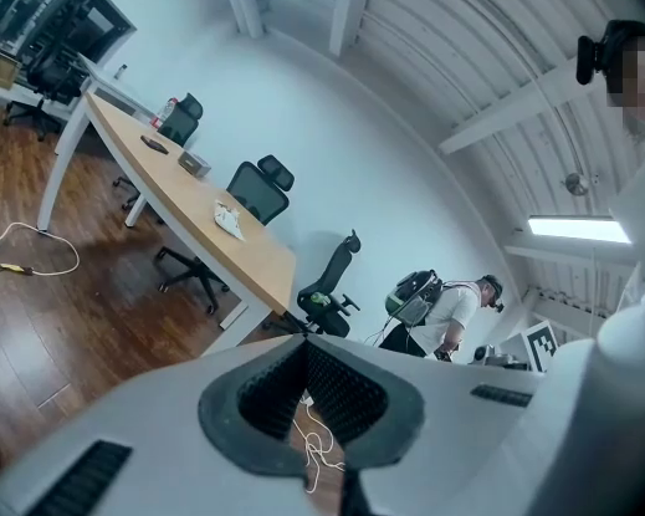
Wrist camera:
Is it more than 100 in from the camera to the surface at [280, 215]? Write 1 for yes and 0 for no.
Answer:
0
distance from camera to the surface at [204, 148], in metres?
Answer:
1.699 m
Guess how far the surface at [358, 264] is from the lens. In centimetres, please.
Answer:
213.9 cm
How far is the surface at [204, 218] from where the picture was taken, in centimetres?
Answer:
47.8 cm
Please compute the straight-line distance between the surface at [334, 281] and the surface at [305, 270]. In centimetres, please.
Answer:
35.5 cm
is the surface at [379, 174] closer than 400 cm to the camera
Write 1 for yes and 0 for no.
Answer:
1
